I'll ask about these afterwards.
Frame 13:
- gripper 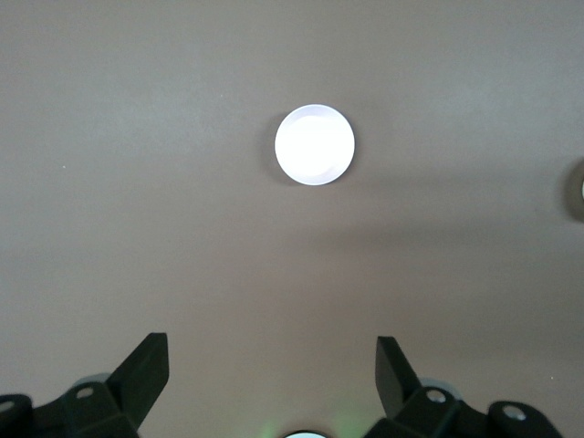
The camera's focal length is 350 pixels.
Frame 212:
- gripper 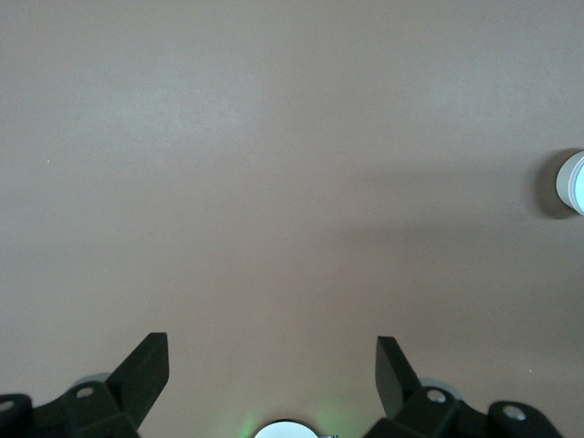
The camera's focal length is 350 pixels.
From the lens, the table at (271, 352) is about 66.5 cm away.
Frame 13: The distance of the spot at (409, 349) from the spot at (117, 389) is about 62.1 cm.
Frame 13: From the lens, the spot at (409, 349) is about 64.6 cm away.
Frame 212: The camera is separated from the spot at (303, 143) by 58.0 cm.
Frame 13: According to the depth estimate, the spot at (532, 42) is 54.0 cm from the camera.
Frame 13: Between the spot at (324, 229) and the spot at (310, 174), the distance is 9.8 cm.
